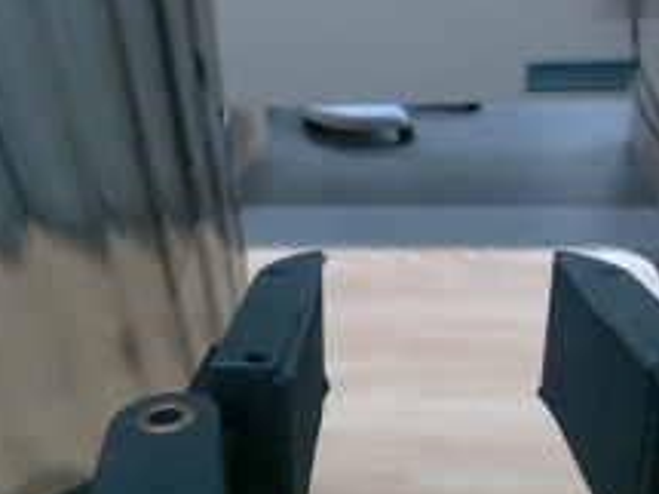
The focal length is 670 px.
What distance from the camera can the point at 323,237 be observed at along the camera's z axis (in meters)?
1.614

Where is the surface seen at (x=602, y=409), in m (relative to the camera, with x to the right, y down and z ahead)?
(0.034, 0.021, 0.081)

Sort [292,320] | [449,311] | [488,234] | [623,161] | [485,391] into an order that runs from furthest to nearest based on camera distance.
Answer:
[623,161], [488,234], [449,311], [485,391], [292,320]

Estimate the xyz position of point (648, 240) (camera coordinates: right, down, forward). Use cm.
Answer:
(72.5, -1.4, 145.9)

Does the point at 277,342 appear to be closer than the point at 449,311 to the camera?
Yes

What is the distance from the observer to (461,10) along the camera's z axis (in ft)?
4.294

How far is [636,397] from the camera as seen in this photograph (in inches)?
2.80

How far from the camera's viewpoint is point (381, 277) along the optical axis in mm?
404

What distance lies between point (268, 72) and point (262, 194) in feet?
1.466

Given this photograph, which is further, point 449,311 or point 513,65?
point 513,65

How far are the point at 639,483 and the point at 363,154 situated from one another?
1.943 m

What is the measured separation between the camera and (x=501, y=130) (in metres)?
2.030

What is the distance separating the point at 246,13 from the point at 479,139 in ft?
2.848

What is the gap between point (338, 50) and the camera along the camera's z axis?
1.410 m

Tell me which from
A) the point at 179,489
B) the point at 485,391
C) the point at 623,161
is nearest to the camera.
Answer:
the point at 179,489

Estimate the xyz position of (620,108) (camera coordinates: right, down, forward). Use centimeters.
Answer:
(94.3, -44.6, 209.1)

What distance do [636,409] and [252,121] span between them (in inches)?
78.81

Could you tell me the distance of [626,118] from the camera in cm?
203.0

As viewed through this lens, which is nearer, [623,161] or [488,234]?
[488,234]

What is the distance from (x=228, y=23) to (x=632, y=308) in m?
1.450

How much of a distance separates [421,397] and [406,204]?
1.421 meters

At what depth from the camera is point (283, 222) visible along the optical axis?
1.704m

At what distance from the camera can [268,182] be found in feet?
6.252
